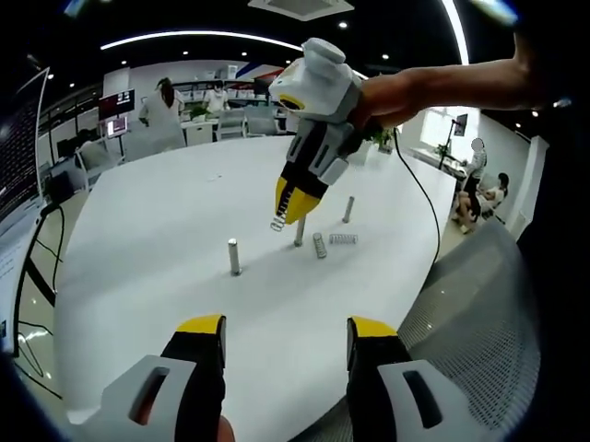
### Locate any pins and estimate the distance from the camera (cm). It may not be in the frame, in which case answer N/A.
(300, 230), 32 centimetres

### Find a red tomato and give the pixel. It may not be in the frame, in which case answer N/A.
N/A

